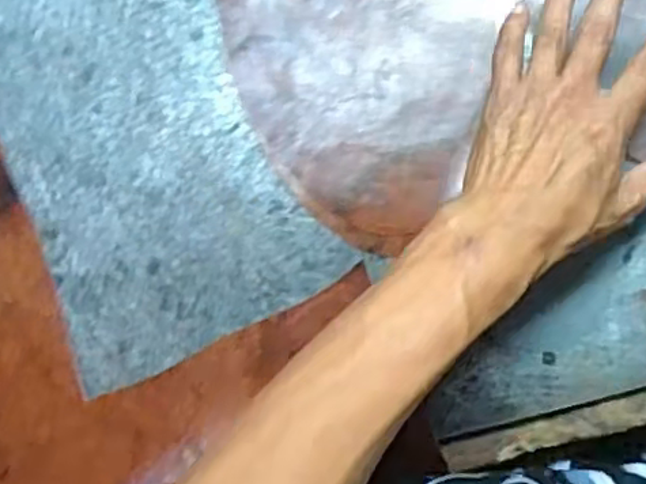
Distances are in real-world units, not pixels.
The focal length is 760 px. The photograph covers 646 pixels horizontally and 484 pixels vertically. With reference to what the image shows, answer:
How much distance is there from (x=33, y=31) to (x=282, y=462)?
0.32 meters

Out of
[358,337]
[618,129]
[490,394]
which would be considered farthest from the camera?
[490,394]

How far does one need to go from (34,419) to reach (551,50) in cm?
36.0

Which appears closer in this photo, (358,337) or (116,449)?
(358,337)

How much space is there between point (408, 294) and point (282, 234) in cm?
13.7

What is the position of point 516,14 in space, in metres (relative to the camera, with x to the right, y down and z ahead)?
(0.110, -0.129, 0.413)

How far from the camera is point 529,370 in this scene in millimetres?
438

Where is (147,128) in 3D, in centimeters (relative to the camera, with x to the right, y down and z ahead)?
(-10.5, -7.0, 47.6)

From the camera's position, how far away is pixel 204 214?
471 millimetres

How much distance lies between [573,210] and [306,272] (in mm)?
167

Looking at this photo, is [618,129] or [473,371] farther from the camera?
[473,371]

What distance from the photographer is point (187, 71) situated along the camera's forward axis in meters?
0.47

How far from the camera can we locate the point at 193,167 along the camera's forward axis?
472 mm

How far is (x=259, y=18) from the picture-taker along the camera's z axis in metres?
0.45

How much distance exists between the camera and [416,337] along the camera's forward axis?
13.20 inches

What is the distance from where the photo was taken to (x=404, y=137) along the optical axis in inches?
17.72

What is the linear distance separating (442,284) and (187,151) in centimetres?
19.9

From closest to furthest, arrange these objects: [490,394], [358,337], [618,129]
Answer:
[358,337] < [618,129] < [490,394]

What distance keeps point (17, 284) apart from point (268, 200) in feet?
0.51

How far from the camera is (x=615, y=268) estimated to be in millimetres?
431

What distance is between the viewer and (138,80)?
1.562 feet

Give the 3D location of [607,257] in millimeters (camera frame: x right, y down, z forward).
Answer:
(165, 9, 432)

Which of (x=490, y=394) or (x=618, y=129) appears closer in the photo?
(x=618, y=129)
